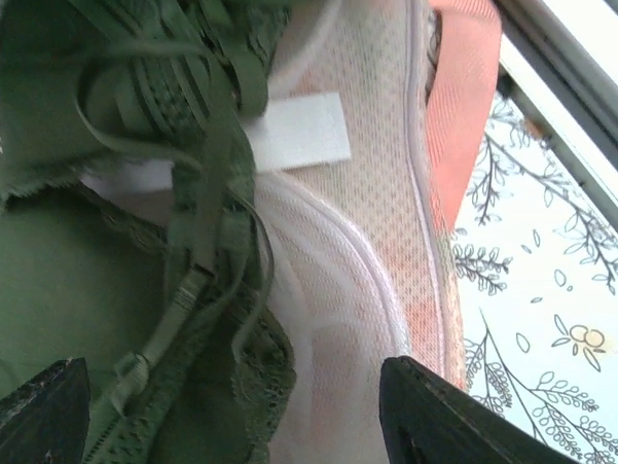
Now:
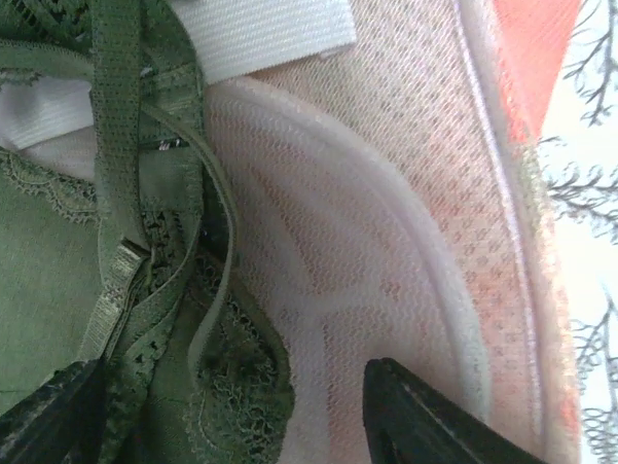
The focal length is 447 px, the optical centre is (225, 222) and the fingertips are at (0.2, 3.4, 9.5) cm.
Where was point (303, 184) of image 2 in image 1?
[309, 241]
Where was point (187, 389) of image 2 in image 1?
[231, 364]
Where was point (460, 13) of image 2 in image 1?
[409, 151]
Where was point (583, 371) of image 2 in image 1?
[471, 372]
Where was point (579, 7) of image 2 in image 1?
[476, 156]
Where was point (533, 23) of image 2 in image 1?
[451, 161]
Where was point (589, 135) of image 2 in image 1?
[479, 229]
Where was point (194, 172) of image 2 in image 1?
[246, 227]
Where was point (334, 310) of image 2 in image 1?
[322, 324]
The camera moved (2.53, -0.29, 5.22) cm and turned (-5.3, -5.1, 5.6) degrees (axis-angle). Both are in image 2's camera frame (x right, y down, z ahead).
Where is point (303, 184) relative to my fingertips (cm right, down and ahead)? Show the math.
Match in image 1: (309, 241)
Lens distortion: small
Corrected for the turn = (309, 241) rotated by (5.3, 5.1, -5.6) degrees = (351, 189)
Parallax in x = 351 - 303 = 48 px
Pixels from centre = 351 - 225 = 126 px
Depth = (focal length * move right - pixels from centre * move ahead) / parallax = (447 * 2.53 - 126 * 5.22) / 48 = (1130.91 - 657.72) / 48 = 473.19 / 48 = 9.9 cm
Right of the camera = (x - centre x) * depth / focal length = (303 - 225) * 9.9 / 447 = 1.7 cm
Down from the camera = (y - centre y) * depth / focal length = (184 - 222) * 9.9 / 447 = -0.8 cm
From the fingertips = (right, down, depth) - fingertips = (1.7, -0.8, 9.9) - (0.2, 3.4, 9.5) = (1.5, -4.2, 0.4) cm
If I closed now, would that point be between the fingertips? no
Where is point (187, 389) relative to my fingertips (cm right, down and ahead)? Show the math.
Match in image 1: (231, 364)
Lens distortion: small
Corrected for the turn = (231, 364) rotated by (5.3, 5.1, -5.6) degrees = (282, 317)
Parallax in x = 282 - 187 = 95 px
Pixels from centre = 282 - 225 = 57 px
Depth = (focal length * move right - pixels from centre * move ahead) / parallax = (447 * 2.53 - 57 * 5.22) / 95 = (1130.91 - 297.54) / 95 = 833.37 / 95 = 8.8 cm
Right of the camera = (x - centre x) * depth / focal length = (187 - 225) * 8.8 / 447 = -0.7 cm
Down from the camera = (y - centre y) * depth / focal length = (389 - 222) * 8.8 / 447 = 3.3 cm
From the fingertips = (right, down, depth) - fingertips = (-0.7, 3.3, 8.8) - (0.2, 3.4, 9.5) = (-0.9, -0.1, -0.7) cm
If I closed now, would that point be between the fingertips? yes
